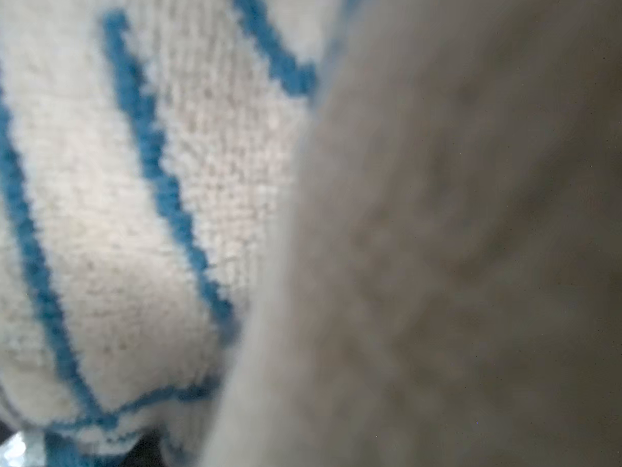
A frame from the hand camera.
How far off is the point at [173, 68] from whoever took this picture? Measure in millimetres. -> 54 mm.
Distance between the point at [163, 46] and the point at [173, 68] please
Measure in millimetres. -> 3 mm.
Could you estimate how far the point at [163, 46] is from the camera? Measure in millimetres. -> 53 mm.
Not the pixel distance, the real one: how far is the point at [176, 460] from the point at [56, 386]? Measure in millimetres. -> 31 mm.
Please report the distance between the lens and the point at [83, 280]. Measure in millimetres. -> 65 mm.
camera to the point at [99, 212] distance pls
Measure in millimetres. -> 61 mm.
